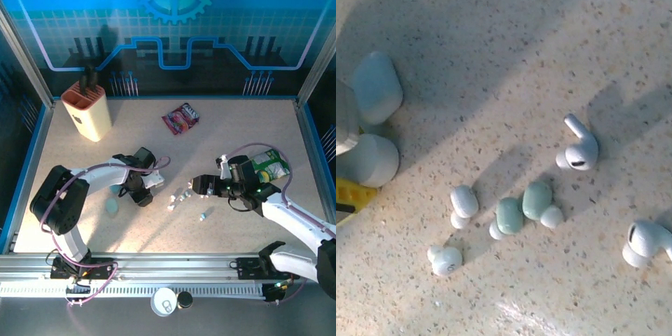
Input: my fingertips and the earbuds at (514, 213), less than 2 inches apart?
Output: Nope
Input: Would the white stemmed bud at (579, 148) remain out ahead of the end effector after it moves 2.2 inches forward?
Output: Yep
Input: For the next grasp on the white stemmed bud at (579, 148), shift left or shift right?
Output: Right
